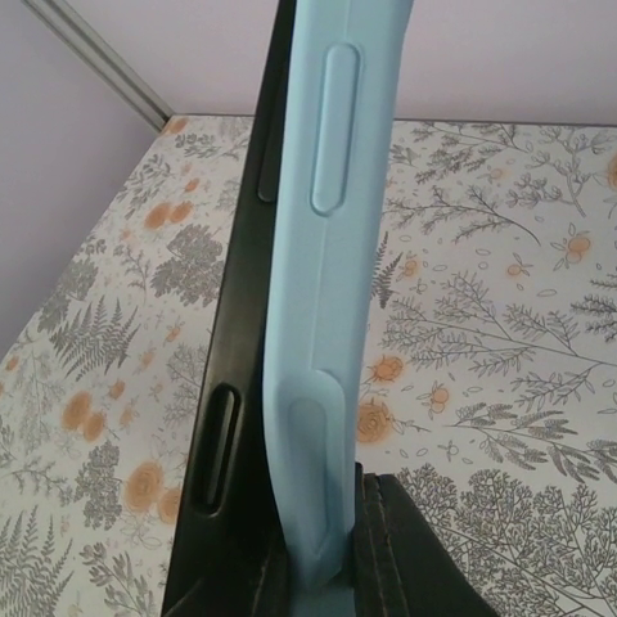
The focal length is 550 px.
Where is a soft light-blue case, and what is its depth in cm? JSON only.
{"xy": [351, 31], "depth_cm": 5.8}
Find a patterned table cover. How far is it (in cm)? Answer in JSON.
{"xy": [612, 420], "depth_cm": 29.4}
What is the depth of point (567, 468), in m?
0.294
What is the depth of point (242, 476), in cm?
7.2
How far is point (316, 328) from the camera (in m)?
0.064
